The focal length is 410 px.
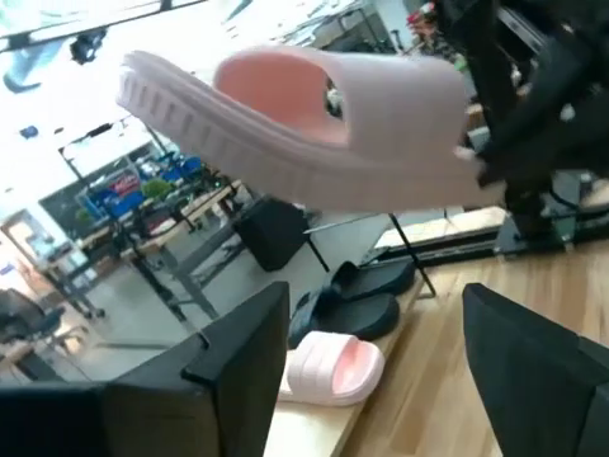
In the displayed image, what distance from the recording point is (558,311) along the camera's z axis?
0.522 meters

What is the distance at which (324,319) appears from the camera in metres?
0.676

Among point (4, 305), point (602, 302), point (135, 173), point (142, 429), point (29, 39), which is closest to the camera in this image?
point (142, 429)

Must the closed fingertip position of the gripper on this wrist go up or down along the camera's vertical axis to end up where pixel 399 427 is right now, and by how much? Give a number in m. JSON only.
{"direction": "down", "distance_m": 0.237}

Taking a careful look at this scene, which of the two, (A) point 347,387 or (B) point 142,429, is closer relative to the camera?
(B) point 142,429

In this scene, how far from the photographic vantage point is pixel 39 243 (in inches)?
159.51

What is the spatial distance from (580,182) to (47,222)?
14.568 ft

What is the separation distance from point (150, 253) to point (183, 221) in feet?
1.265

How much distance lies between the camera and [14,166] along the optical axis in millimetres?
3937

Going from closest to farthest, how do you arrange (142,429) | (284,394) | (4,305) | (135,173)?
1. (142,429)
2. (284,394)
3. (4,305)
4. (135,173)

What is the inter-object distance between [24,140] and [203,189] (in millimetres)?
1596

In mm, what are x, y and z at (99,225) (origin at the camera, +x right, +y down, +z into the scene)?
(-1907, -28, 4043)

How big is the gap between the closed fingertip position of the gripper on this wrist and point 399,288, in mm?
582

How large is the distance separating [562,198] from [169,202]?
3.675 metres

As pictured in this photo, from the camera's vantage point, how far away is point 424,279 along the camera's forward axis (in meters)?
0.709

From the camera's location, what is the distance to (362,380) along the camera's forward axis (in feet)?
1.687

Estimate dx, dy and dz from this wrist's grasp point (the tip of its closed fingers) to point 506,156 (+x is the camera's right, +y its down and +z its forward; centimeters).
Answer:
(8.8, -5.9, 10.3)

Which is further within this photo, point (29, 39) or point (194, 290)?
point (194, 290)

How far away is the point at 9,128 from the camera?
388.3 cm

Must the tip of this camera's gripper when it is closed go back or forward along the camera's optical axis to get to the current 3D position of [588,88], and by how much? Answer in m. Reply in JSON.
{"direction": "forward", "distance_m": 0.085}

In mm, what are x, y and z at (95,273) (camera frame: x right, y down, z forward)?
(-1992, 435, 4145)

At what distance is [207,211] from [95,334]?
1.581 metres

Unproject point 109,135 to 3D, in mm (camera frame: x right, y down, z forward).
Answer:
(-1873, -903, 4176)

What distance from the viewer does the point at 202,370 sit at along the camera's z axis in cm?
6.5

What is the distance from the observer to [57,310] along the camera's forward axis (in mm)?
4012

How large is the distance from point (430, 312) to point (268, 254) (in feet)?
10.651

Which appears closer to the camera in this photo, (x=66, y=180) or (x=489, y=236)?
(x=489, y=236)
